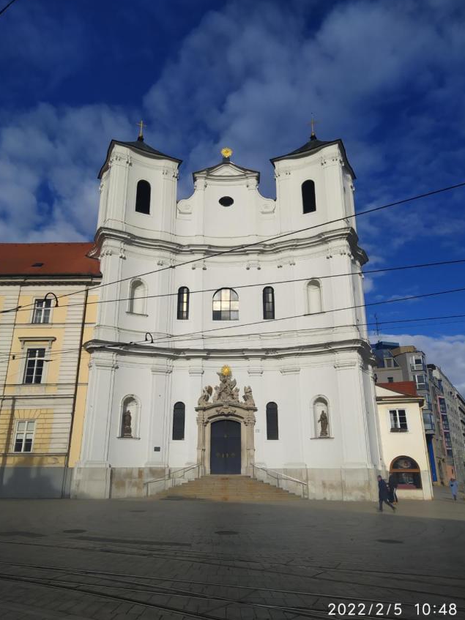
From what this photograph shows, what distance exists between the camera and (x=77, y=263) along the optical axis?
109 ft

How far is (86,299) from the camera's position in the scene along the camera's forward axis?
30.6 m

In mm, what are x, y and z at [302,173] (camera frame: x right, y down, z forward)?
(4752, -9310, 34678)

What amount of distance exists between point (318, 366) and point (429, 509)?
9.78 metres

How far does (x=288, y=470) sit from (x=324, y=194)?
17479 mm

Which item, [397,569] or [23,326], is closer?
[397,569]

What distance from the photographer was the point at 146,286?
32.0 meters

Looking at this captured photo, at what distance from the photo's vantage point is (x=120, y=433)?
93.3 ft

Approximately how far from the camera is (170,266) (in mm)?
31248

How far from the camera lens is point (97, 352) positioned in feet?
94.2

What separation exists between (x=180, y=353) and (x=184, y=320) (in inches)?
90.5

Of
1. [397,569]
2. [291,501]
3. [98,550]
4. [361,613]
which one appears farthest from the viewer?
[291,501]

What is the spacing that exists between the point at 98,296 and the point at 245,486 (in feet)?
45.6

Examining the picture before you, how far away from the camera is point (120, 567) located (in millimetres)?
8787

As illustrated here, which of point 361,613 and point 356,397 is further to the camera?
point 356,397

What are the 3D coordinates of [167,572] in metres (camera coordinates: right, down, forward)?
(-1.08, 4.34, 8.42)

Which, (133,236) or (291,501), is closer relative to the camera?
(291,501)

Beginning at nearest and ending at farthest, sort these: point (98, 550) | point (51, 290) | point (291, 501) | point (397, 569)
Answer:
point (397, 569), point (98, 550), point (291, 501), point (51, 290)

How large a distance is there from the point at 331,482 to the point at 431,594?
2143 cm

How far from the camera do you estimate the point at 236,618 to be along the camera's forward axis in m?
6.05

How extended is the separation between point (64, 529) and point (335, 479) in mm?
17385

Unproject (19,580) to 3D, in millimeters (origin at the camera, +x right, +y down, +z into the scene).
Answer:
(-3252, 4122, 7772)

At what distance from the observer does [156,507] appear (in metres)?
21.0
